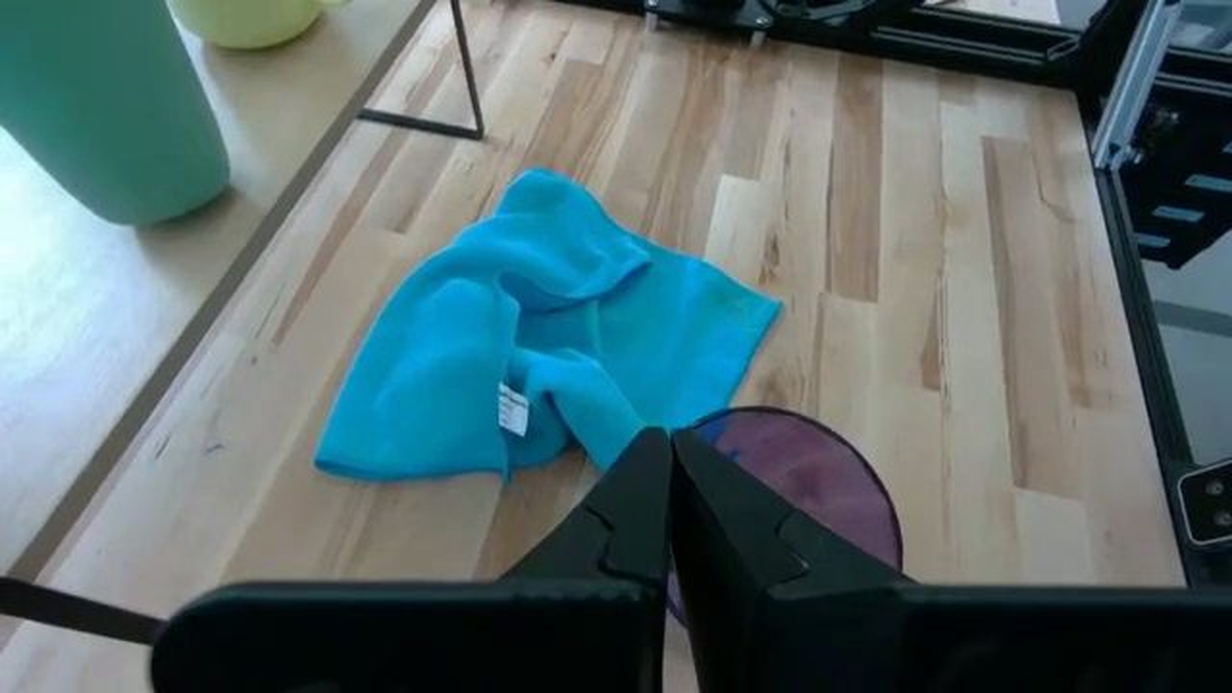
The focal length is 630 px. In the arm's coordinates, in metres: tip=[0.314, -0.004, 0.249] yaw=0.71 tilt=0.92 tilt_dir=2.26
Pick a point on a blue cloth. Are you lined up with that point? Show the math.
Blue cloth: at (559, 308)
Going straight down, the gripper lands at: (625, 657)
Error right in the image ≈ -0.045 m
Error up in the image ≈ 0.207 m
Image right, in the arm's axes = (cos(yaw), sin(yaw)) = (cos(0.71), sin(0.71)) = (0.758, 0.652)
Image up, in the arm's axes = (-sin(yaw), cos(yaw)) = (-0.652, 0.758)
Move = error right · image right + error up · image up = -0.045 · (0.758, 0.652) + 0.207 · (-0.652, 0.758) = (-0.169, 0.128) m
New position = tip + move = (0.314, -0.004) + (-0.169, 0.128) = (0.145, 0.124) m
Distance to move = √((-0.169)² + 0.128²) = 0.212 m
Lined up (within 0.02 m)? 0.212 ≥ 0.02, so no
